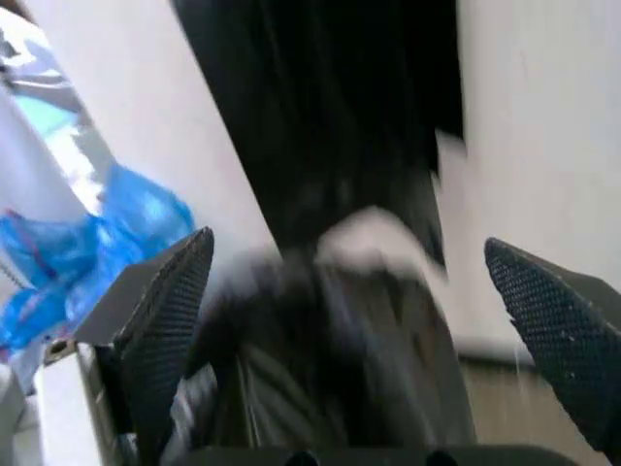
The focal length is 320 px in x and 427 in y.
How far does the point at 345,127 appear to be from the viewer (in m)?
0.406

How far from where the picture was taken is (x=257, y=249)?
0.694 metres

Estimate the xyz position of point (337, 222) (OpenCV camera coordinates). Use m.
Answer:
(0.049, -0.018, 0.537)

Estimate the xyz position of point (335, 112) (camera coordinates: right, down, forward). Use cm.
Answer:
(3.4, -11.8, 39.8)

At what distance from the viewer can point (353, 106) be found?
15.09 inches

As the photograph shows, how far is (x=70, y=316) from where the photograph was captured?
0.626 metres

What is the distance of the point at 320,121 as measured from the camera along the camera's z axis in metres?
0.411

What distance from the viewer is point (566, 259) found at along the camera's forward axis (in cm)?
45.2

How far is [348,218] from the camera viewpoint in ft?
1.807

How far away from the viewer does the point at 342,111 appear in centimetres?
39.4
